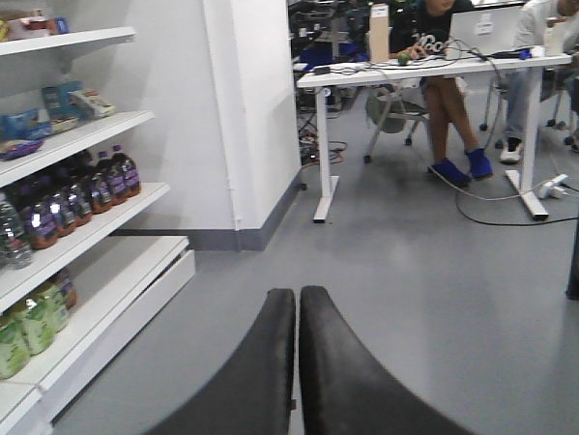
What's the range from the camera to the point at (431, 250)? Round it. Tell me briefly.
Depth: 2.1 m.
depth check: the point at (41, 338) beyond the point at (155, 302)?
No.
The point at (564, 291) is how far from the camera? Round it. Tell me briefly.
It's about 1.7 m away.
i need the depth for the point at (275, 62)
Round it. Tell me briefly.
It's 2.4 m away.
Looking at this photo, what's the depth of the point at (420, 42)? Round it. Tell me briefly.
About 2.6 m.
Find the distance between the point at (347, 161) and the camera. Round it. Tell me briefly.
The camera is 3.4 m from the point at (347, 161).
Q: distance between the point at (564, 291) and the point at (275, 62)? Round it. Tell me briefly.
Approximately 1.6 m.
